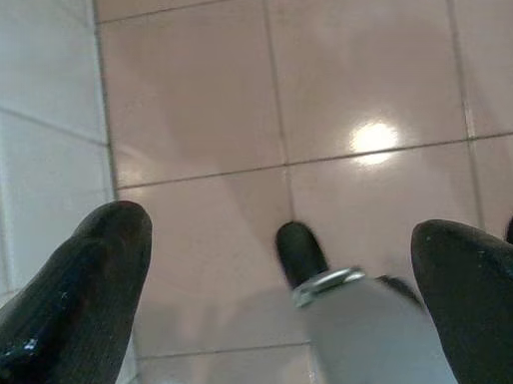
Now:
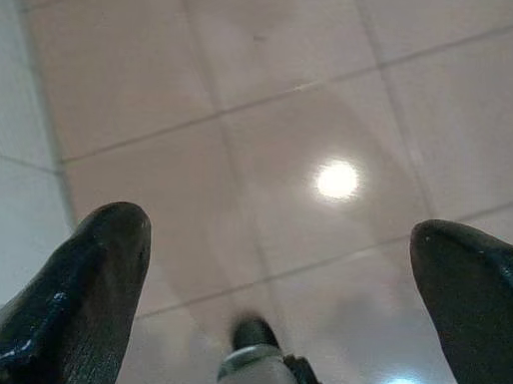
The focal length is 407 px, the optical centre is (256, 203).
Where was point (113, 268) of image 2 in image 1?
on the gripper
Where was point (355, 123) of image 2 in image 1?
[407, 10]
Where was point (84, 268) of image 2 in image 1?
on the gripper
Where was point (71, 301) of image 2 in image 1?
on the gripper
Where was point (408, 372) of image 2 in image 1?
hidden
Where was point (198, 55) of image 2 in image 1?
out of view
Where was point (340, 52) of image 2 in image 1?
out of view
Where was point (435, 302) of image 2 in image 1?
on the gripper
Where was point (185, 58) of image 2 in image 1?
out of view
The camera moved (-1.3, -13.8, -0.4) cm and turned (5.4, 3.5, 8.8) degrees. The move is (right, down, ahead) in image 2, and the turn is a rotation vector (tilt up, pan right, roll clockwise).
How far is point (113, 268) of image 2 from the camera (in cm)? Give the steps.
Match in image 1: it moves with the camera, so can't triangulate
Estimated depth ≈ 7.6 cm
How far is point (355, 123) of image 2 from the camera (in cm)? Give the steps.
Match in image 1: (407, 10)
Lens distortion: small
Without the rotation = (407, 10) rotated by (-5.4, -3.5, -8.8) degrees = (348, 40)
Shift in y = 40 - 123 = -83 px
Pixels from centre = 40 - 203 = -163 px
Depth = (focal length · move down - pixels from centre · move ahead) / shift = (407 · (-13.8) - (-163) · (-0.4)) / (-83) = (-5616.6 - 65.2) / (-83) = -5681.8 / (-83) = 68.5 cm
